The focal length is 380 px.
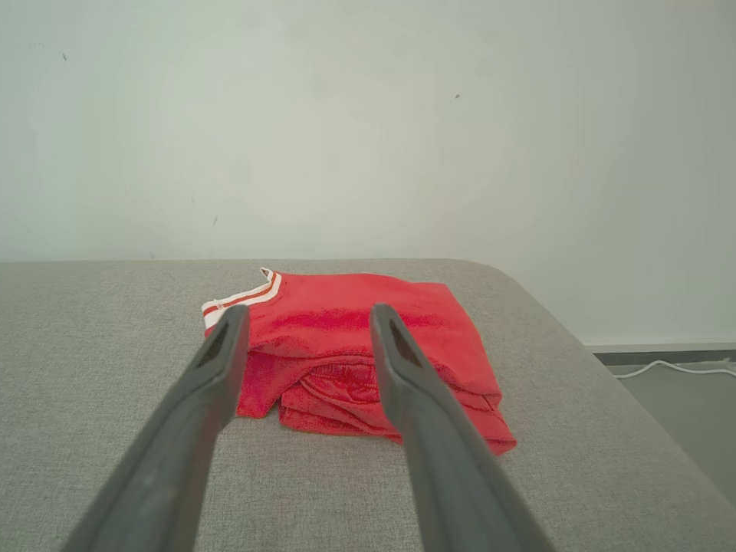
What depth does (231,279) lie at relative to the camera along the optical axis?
0.414 metres

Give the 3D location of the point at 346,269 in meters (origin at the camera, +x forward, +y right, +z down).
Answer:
(0.470, -0.026, -0.008)

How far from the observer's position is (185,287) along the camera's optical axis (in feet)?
1.270

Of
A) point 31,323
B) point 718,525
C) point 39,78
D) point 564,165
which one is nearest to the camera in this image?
point 718,525

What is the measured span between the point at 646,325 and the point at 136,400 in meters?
1.007

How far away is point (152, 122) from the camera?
0.512 m

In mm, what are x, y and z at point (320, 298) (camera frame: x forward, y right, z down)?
(277, -35, 17)

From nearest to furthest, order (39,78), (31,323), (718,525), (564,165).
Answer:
(718,525), (31,323), (39,78), (564,165)

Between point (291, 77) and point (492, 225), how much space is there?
0.415 meters

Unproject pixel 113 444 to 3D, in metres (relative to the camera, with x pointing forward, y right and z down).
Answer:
(0.225, -0.164, 0.110)

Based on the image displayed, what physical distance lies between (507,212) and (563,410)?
437 mm

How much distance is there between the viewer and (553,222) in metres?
0.715

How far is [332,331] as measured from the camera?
254mm

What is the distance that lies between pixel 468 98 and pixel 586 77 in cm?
18.1

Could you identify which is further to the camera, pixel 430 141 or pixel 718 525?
pixel 430 141

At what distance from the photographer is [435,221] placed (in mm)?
673

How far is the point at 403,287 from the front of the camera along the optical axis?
324 millimetres

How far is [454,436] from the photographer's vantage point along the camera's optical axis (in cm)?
7.2

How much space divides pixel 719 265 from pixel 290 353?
97.6 centimetres

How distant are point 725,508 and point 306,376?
0.931ft

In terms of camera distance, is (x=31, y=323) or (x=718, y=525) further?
(x=31, y=323)

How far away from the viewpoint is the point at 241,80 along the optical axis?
1.675 feet

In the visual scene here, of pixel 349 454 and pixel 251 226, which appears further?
pixel 251 226
